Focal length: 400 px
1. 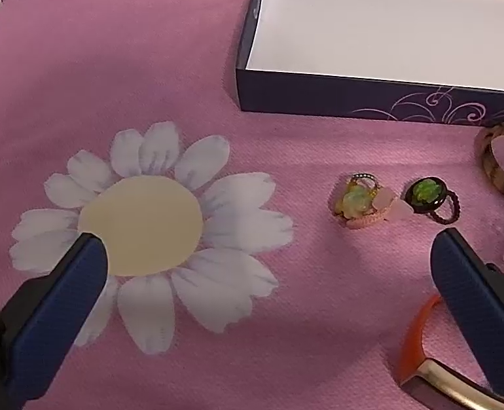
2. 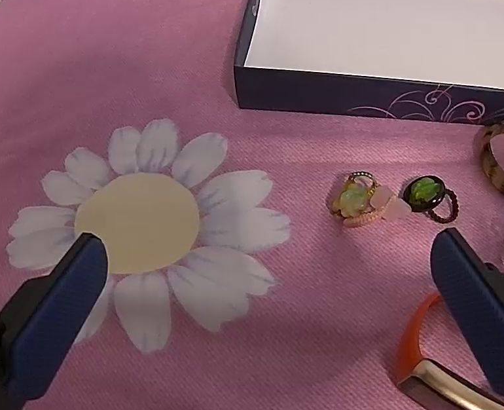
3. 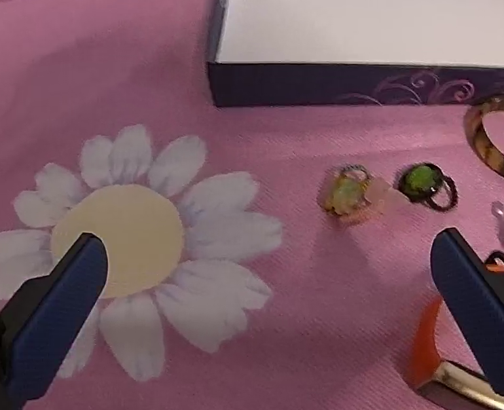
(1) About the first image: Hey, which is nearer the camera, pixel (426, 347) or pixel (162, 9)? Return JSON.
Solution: {"result": "pixel (426, 347)"}
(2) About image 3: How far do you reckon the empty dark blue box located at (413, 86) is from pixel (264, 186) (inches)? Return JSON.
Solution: {"result_in": 3.9}
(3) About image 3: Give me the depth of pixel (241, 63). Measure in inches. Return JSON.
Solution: {"result_in": 7.6}
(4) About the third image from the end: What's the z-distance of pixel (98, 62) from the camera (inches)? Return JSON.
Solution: {"result_in": 10.8}
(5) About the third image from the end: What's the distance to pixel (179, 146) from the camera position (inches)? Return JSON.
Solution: {"result_in": 8.7}
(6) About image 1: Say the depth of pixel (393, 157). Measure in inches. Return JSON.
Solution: {"result_in": 8.3}
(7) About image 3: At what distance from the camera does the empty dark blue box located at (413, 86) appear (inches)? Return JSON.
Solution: {"result_in": 7.8}
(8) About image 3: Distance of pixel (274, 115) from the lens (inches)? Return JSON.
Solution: {"result_in": 8.4}
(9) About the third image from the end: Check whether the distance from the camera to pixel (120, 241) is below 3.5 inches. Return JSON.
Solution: {"result": false}
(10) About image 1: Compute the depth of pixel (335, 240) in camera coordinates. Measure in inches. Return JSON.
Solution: {"result_in": 7.2}
